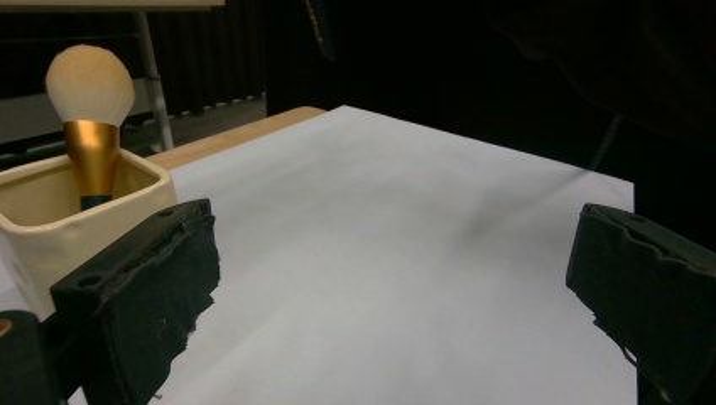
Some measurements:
Q: If the camera pans steadily, which direction, right or left, keeps the cream square cup in view the longest?
A: left
Q: To drag the cream square cup toward the middle of the image, which side of it do you hold, left or right?
A: right
